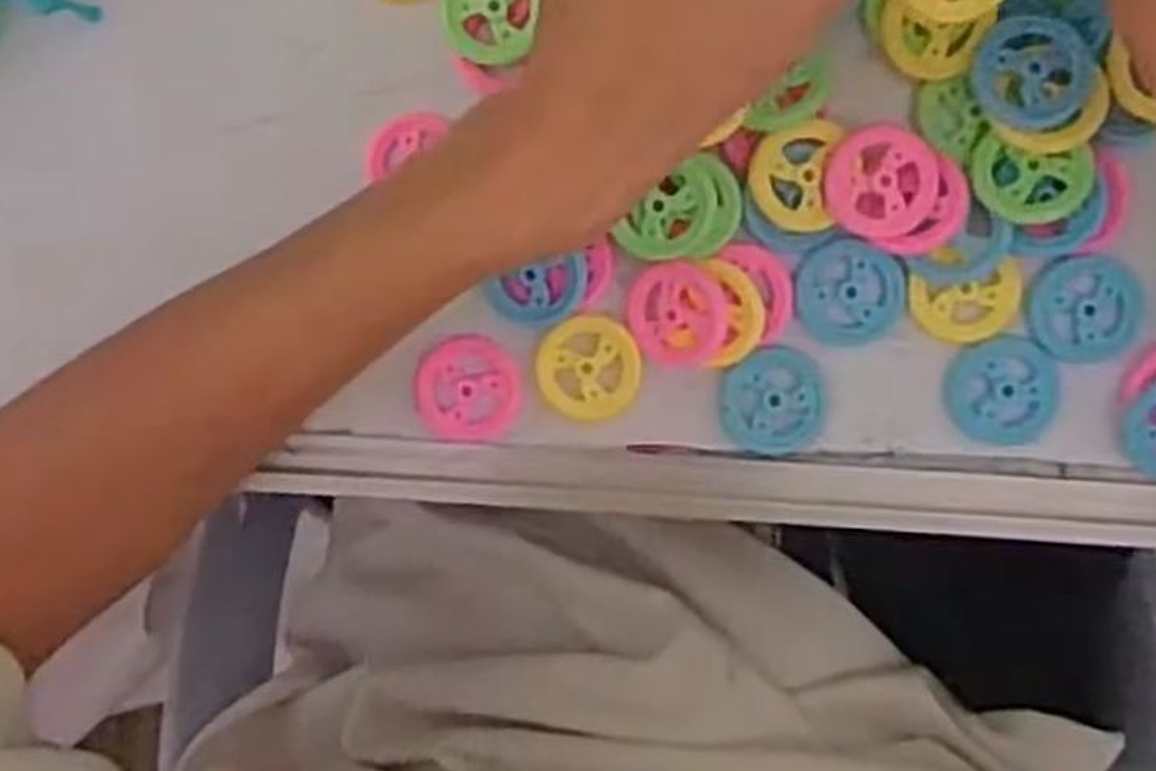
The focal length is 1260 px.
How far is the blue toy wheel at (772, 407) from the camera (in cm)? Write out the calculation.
Endpoints: (771, 345), (771, 455)
Actual size ≈ 3.1 cm
Apparent size = 455 - 345 = 110 px
Distance from the camera = focal length · actual size / apparent size = 1260 · 3.1 / 110 = 35.5 cm
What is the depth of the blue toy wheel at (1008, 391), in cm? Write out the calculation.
Endpoints: (941, 391), (1060, 391)
Actual size ≈ 3.3 cm
Apparent size = 1060 - 941 = 119 px
Distance from the camera = focal length · actual size / apparent size = 1260 · 3.3 / 119 = 34.9 cm
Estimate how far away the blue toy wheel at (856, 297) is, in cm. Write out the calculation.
Endpoints: (794, 290), (906, 290)
Actual size ≈ 3.1 cm
Apparent size = 906 - 794 = 112 px
Distance from the camera = focal length · actual size / apparent size = 1260 · 3.1 / 112 = 34.9 cm
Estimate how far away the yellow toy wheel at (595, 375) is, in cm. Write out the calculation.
Endpoints: (533, 368), (644, 368)
Actual size ≈ 3.1 cm
Apparent size = 644 - 533 = 111 px
Distance from the camera = focal length · actual size / apparent size = 1260 · 3.1 / 111 = 35.2 cm
